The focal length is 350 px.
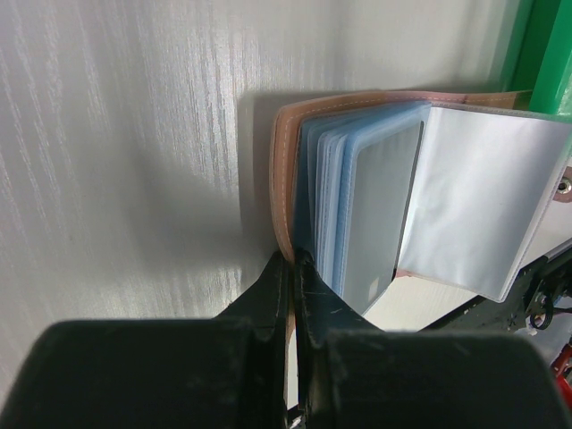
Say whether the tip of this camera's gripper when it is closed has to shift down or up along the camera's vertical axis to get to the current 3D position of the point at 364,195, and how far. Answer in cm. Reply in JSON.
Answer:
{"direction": "up", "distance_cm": 2.6}

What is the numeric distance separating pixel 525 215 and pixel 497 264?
27 mm

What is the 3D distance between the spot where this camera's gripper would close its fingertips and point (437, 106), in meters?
0.091

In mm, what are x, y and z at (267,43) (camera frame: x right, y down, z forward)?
(-7, -52, 105)

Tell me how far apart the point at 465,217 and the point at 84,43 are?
0.160 m

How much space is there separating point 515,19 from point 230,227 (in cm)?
16.7

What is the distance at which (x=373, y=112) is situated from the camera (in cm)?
13.2

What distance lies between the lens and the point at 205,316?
14.3cm

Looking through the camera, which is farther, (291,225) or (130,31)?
(291,225)

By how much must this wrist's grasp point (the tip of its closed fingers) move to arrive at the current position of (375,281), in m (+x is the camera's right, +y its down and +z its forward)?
(0.039, 0.012, 0.015)

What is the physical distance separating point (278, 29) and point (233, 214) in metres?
0.063

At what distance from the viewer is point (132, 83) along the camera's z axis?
90mm

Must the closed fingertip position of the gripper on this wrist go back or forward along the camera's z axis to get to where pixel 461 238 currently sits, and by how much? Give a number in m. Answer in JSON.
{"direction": "forward", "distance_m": 0.019}

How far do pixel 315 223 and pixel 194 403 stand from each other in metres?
0.095

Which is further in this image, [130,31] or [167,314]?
[167,314]

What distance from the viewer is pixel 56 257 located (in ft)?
0.327

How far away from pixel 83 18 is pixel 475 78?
16.7cm

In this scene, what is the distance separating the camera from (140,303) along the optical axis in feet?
0.402

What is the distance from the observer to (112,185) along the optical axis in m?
0.099

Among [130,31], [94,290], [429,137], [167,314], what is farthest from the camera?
[429,137]

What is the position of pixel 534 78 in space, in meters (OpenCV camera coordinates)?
(0.121, -0.068, 0.171)

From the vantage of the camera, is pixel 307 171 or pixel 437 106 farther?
pixel 437 106

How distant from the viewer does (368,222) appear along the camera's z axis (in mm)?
136

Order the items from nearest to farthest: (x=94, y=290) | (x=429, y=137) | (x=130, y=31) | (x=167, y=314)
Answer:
(x=130, y=31) → (x=94, y=290) → (x=167, y=314) → (x=429, y=137)

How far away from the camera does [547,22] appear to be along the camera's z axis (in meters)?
0.161

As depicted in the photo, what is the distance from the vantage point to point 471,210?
16.2cm

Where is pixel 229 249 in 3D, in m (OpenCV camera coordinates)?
(-0.023, 0.013, 0.134)
